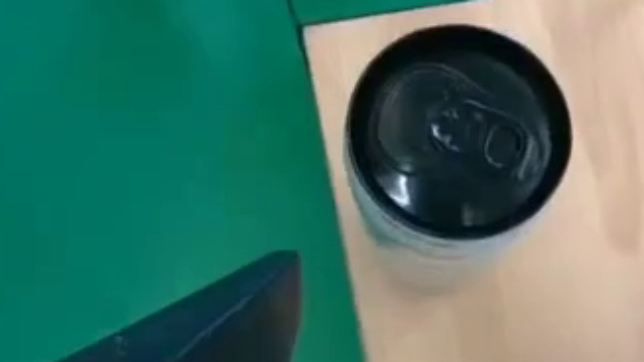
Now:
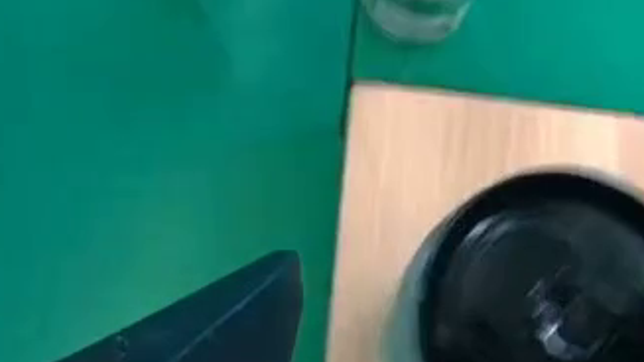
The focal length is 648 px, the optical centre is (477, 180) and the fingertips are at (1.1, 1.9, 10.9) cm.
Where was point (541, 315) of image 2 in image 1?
[433, 129]
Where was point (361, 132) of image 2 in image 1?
[322, 72]
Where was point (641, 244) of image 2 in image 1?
[516, 77]
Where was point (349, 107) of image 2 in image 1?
[307, 53]
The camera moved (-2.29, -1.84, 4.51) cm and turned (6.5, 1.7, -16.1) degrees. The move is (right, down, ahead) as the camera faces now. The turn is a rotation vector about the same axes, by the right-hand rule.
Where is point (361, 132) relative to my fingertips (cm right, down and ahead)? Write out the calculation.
In image 1: (322, 72)
Lens distortion: small
Without the rotation = (322, 72) rotated by (-6.5, -1.7, 16.1) degrees = (330, 104)
Disparity in x = 330 - 361 = -31 px
Pixels from centre = 330 - 477 = -147 px
Depth = (focal length * move right - pixels from centre * move ahead) / disparity = (648 * (-2.29) - (-147) * 4.51) / (-31) = (-1483.92 - (-662.97)) / (-31) = -820.95 / (-31) = 26.5 cm
Right of the camera = (x - centre x) * depth / focal length = (361 - 477) * 26.5 / 648 = -4.7 cm
Down from the camera = (y - centre y) * depth / focal length = (132 - 180) * 26.5 / 648 = -2.0 cm
From the fingertips = (right, down, depth) - fingertips = (-4.7, -2.0, 26.5) - (1.1, 1.9, 10.9) = (-5.8, -3.9, 15.6) cm
Between the fingers? no
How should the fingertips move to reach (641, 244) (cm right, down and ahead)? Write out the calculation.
In image 1: (516, 77)
Lens distortion: small
Without the rotation = (516, 77) rotated by (-6.5, -1.7, 16.1) degrees = (513, 162)
Disparity in x = 513 - 641 = -128 px
Pixels from centre = 513 - 477 = 36 px
Depth = (focal length * move right - pixels from centre * move ahead) / disparity = (648 * (-2.29) - 36 * 4.51) / (-128) = (-1483.92 - 162.36) / (-128) = -1646.28 / (-128) = 12.9 cm
Right of the camera = (x - centre x) * depth / focal length = (641 - 477) * 12.9 / 648 = 3.3 cm
Down from the camera = (y - centre y) * depth / focal length = (244 - 180) * 12.9 / 648 = 1.3 cm
From the fingertips = (right, down, depth) - fingertips = (3.3, 1.3, 12.9) - (1.1, 1.9, 10.9) = (2.2, -0.6, 2.0) cm
Between the fingers? no
